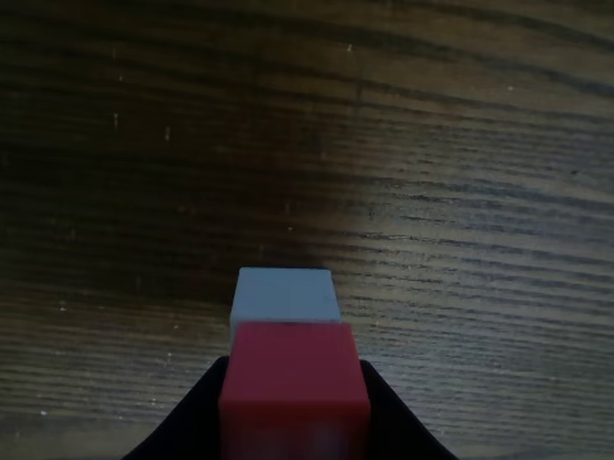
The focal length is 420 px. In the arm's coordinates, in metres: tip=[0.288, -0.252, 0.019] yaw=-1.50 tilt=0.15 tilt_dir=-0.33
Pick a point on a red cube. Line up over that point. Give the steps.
Red cube: at (296, 396)
Where the gripper would land: (286, 317)
Offset right in the image ≈ 0.000 m
Offset up in the image ≈ 0.016 m (measured in the arm's xy plane; from this camera angle, the point appears below the landing spot)
Image right, in the arm's axes = (cos(yaw), sin(yaw)) = (cos(-1.50), sin(-1.50)) = (0.071, -0.997)
Image up, in the arm's axes = (-sin(yaw), cos(yaw)) = (0.997, 0.071)
Move = offset right · image right + offset up · image up = 0.000 · (0.071, -0.997) + 0.016 · (0.997, 0.071) = (0.016, 0.001) m
Target = tip + move = (0.288, -0.252) + (0.016, 0.001) = (0.304, -0.251) m
Distance to move = √(0.016² + 0.001²) = 0.016 m
Lined up to begin with (within 0.02 m)? 0.016 < 0.02, so yes
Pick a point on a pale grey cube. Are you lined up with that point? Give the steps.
Pale grey cube: at (285, 297)
Where the gripper would land: (286, 317)
Offset right in the image ≈ -0.001 m
Offset up in the image ≈ 0.017 m
Image right, in the arm's axes = (cos(yaw), sin(yaw)) = (cos(-1.50), sin(-1.50)) = (0.071, -0.997)
Image up, in the arm's axes = (-sin(yaw), cos(yaw)) = (0.997, 0.071)
Move = offset right · image right + offset up · image up = -0.001 · (0.071, -0.997) + 0.017 · (0.997, 0.071) = (0.017, 0.002) m
Target = tip + move = (0.288, -0.252) + (0.017, 0.002) = (0.305, -0.250) m
Distance to move = √(0.017² + 0.002²) = 0.017 m
Lined up (within 0.02 m)? 0.017 < 0.02, so yes
